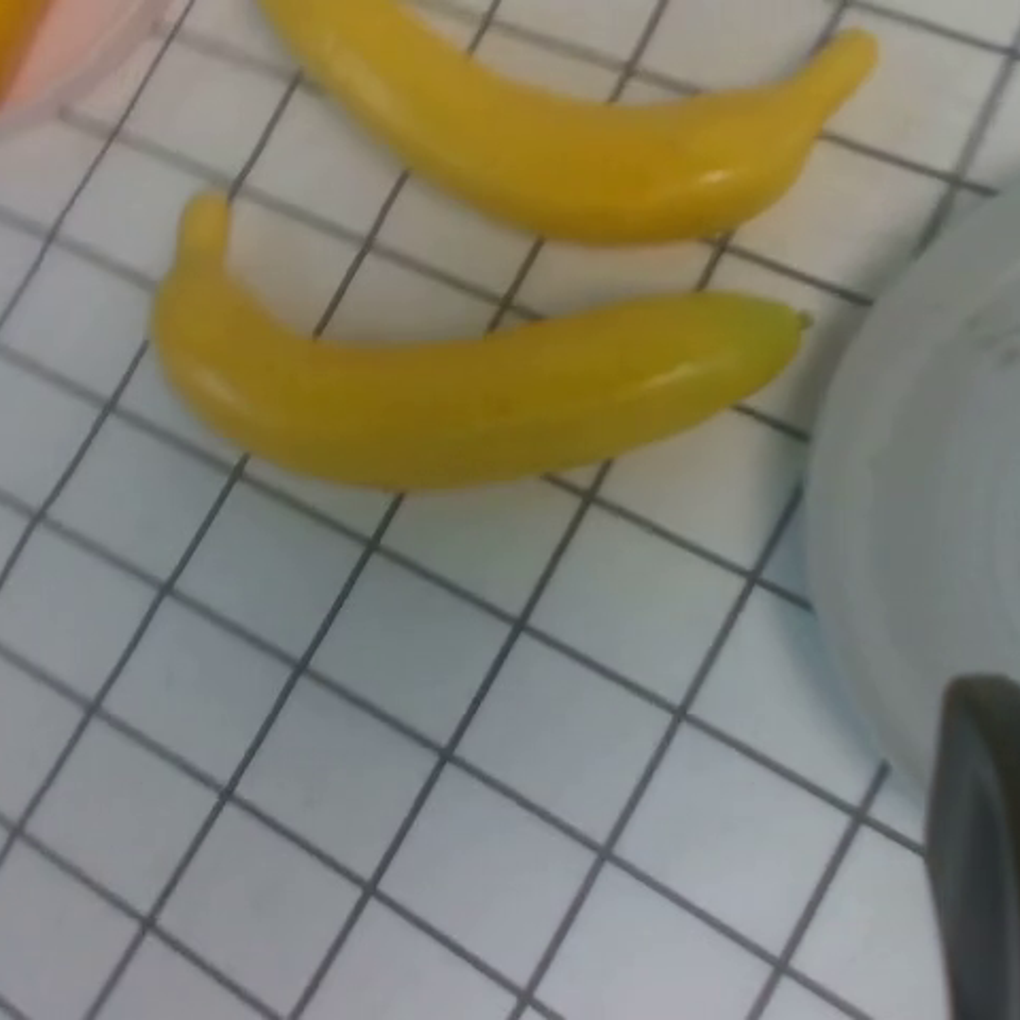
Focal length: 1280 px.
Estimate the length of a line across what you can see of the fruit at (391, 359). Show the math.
Real span ≈ 15.4 cm
Opposite edges: (153, 313), (702, 419)
Span in the image = sqrt((702 - 153)^2 + (419 - 313)^2) = 559 px
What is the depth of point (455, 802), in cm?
33.4
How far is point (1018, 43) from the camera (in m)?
0.345
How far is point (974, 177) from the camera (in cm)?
33.9
